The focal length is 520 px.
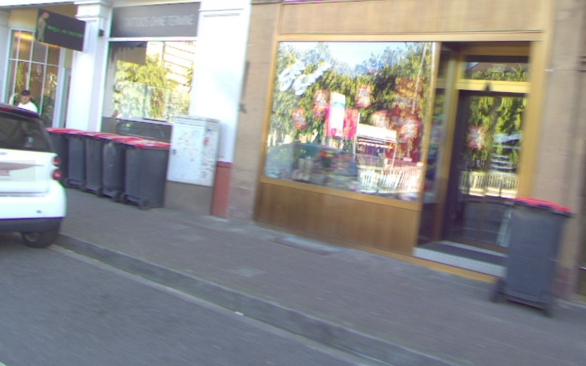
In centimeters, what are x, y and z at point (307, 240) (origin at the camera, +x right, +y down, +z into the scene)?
(22, 78, 756)

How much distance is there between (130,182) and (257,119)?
7.61 feet

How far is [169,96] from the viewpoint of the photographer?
1186 cm

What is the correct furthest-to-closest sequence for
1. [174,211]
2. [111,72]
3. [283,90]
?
[111,72], [174,211], [283,90]

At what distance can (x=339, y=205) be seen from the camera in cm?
721

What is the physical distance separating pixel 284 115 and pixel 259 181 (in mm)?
1091

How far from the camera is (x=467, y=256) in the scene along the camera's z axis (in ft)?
20.8

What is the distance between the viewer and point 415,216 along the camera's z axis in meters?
6.54

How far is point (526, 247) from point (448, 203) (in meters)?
2.09

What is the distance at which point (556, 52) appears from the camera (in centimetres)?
551

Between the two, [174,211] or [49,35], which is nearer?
[174,211]

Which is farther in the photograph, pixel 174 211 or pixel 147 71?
pixel 147 71

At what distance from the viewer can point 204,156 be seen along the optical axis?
8465 millimetres

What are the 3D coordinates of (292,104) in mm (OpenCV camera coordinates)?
(2, -1223, 8503)

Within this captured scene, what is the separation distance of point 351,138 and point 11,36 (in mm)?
11070

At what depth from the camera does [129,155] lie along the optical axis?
8.77 metres

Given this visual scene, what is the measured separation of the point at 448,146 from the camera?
684 centimetres

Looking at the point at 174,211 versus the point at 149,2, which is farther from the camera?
the point at 149,2

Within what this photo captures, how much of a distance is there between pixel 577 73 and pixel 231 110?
5.20m

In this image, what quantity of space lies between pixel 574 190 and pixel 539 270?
1111 mm

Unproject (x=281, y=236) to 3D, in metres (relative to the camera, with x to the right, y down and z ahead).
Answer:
(-0.15, 0.74, 7.63)

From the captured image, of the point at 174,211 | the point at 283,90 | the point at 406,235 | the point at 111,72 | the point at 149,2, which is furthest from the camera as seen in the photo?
the point at 111,72

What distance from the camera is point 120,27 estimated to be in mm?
10934
